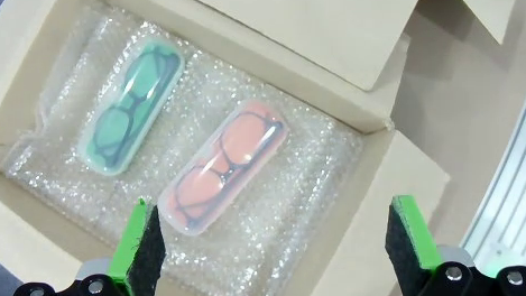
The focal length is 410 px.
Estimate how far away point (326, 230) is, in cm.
39.6
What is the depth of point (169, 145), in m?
0.448
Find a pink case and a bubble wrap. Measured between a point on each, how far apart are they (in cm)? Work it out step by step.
Pink case: pixel (252, 132), depth ≈ 44.8 cm
Bubble wrap: pixel (240, 261), depth ≈ 42.5 cm
Difference across the image ≈ 14.3 cm
Depth difference = 44.8 - 42.5 = 2.3 cm
Total distance = √(difference across the image² + depth difference²) = √(14.3² + 2.3²) = 14.5 cm
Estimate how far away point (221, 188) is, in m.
0.437
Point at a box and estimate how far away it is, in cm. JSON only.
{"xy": [342, 280], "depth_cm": 32.8}
